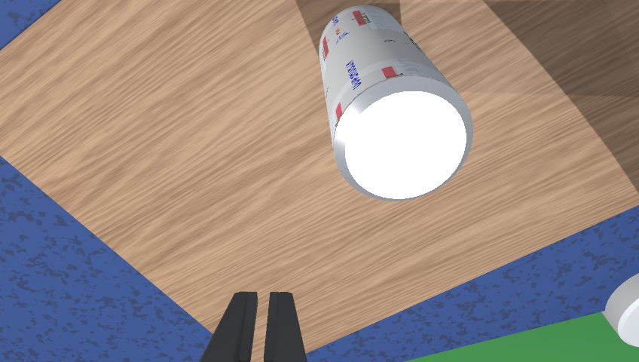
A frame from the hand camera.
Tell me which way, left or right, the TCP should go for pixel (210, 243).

left

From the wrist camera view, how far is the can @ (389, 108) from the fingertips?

8.1 centimeters

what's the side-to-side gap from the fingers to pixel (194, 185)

left by 7.4 centimeters

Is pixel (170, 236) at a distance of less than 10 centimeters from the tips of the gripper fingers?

no

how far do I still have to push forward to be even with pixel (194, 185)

19.8 centimeters

